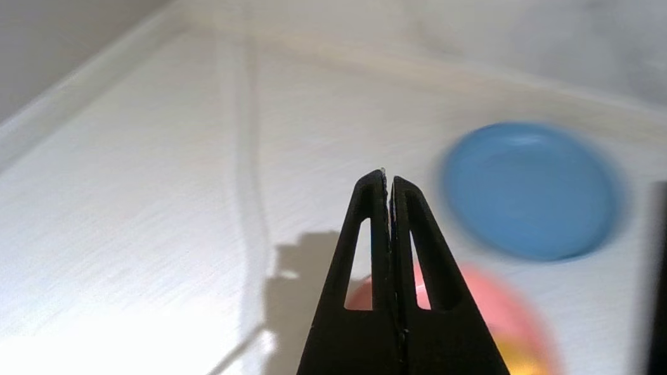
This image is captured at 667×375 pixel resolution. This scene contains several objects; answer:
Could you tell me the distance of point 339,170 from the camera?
514 millimetres

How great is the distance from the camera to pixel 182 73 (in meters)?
0.670

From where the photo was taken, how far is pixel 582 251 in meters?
0.407

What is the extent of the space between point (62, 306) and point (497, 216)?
18.84 inches

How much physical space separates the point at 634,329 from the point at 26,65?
76.7 centimetres

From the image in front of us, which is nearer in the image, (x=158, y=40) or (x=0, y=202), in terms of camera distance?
(x=0, y=202)

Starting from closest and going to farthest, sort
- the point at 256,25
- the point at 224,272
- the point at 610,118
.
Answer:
the point at 224,272 → the point at 610,118 → the point at 256,25

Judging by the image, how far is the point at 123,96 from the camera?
64.4cm

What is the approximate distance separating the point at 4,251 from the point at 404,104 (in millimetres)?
533

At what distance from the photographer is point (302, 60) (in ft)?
2.197

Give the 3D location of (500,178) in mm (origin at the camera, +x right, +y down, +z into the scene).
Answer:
(200, -11, 491)

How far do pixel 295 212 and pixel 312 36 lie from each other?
316mm

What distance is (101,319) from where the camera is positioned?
42.4 cm

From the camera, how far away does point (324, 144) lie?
0.545 metres

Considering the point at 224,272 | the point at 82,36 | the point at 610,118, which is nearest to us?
the point at 224,272

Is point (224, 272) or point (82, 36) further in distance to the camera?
point (82, 36)

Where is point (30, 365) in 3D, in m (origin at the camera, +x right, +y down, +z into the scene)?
(-0.296, 0.174, 0.402)

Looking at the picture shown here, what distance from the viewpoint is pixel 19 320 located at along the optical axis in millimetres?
433

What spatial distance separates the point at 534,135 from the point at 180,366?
48.1cm

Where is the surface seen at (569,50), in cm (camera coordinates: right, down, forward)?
(28.4, -16.4, 49.7)

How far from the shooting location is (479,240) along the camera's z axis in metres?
0.437

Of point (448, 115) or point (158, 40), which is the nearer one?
point (448, 115)

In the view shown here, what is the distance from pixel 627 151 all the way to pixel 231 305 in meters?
0.500
